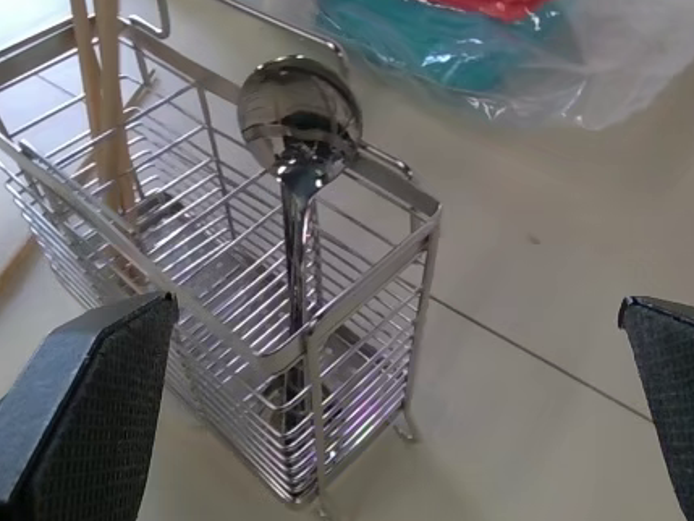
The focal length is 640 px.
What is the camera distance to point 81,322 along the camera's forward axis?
0.264ft

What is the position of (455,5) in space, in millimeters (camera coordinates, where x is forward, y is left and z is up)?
(456, -76, 179)

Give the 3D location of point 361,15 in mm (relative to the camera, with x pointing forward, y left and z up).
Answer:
(477, -10, 182)

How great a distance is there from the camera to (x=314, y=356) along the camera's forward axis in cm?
19.3

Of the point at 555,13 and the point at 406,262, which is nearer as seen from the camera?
the point at 406,262

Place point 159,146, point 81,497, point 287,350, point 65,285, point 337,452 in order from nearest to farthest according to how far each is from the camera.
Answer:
point 81,497 < point 287,350 < point 337,452 < point 65,285 < point 159,146

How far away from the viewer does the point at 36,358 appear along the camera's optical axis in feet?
0.234

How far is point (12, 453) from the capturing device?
5.8 centimetres

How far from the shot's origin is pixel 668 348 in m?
0.092

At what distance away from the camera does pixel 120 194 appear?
0.324 meters

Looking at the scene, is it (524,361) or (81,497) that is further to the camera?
(524,361)

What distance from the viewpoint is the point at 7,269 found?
1.234ft

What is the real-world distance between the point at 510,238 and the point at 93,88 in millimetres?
251

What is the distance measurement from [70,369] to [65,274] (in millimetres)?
317

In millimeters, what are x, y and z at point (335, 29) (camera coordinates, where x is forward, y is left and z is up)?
(489, 9, 176)

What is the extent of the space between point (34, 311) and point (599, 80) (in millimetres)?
371

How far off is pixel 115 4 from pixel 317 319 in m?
0.209

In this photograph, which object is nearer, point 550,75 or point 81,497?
point 81,497

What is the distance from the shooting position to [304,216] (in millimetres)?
252

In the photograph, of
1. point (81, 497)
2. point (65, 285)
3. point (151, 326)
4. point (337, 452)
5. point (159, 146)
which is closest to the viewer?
point (81, 497)

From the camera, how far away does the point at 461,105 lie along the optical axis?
18.16 inches

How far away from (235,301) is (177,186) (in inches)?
4.83

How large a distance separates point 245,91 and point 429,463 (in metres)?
0.188
